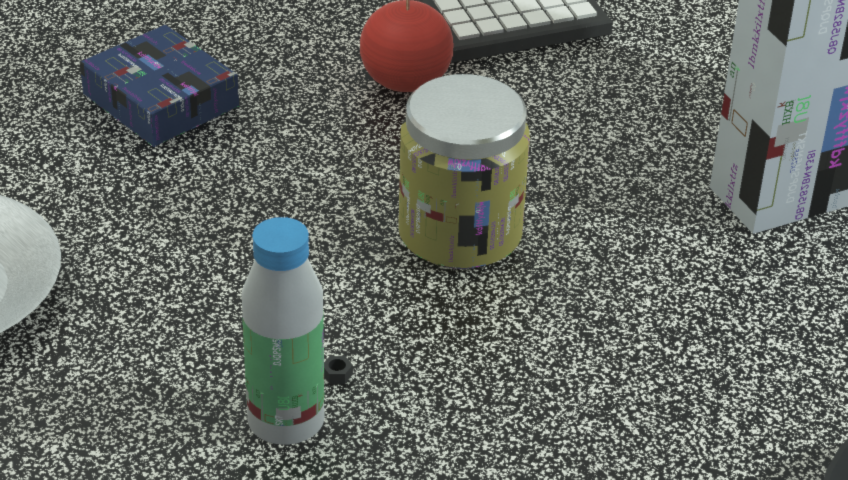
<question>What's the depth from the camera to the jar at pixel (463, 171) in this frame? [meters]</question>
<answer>1.132 m</answer>
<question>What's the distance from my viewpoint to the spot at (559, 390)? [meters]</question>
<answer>1.104 m</answer>
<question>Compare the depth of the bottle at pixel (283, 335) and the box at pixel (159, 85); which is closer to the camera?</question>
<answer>The bottle</answer>
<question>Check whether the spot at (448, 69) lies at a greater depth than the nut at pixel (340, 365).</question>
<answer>Yes</answer>
